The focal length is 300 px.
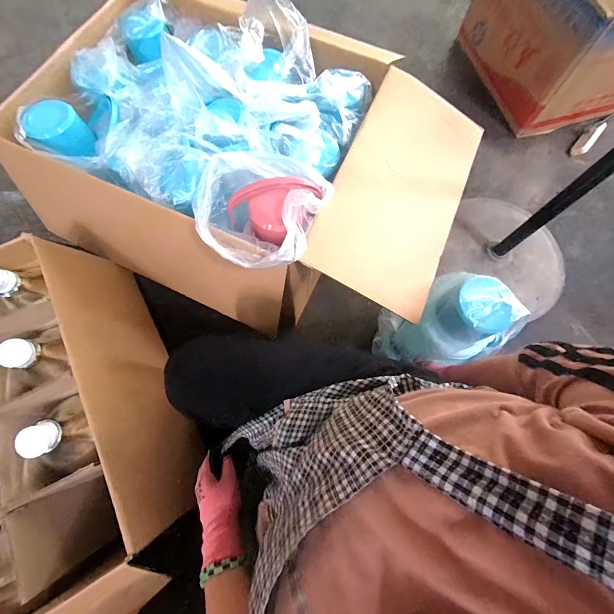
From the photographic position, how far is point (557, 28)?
0.858m

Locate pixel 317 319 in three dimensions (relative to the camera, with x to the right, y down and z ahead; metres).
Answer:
(0.032, 0.039, 0.923)

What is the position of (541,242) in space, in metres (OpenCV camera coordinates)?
(0.724, -0.199, 0.928)

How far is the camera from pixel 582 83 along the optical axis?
3.336 feet

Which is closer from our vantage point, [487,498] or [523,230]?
[487,498]

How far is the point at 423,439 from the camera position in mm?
209

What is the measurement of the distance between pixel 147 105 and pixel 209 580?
2.498ft

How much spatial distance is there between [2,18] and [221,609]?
2.208 meters

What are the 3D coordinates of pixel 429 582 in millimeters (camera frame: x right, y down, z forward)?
(69, 155, 169)

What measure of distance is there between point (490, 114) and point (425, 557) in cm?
127.9

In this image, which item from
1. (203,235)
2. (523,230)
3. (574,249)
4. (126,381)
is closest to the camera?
(203,235)

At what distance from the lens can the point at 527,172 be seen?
1.008 meters

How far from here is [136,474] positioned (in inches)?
18.97

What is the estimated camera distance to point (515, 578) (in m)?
0.144

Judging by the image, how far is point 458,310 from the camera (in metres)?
0.489

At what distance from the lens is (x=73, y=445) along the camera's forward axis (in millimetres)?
494

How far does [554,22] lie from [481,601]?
1344 millimetres

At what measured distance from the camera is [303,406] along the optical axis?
370 mm

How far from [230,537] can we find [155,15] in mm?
1000

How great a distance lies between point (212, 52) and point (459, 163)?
565mm

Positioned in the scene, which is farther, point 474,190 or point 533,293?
point 474,190

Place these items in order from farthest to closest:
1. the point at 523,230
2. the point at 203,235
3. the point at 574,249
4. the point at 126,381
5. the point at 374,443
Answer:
1. the point at 574,249
2. the point at 523,230
3. the point at 126,381
4. the point at 203,235
5. the point at 374,443
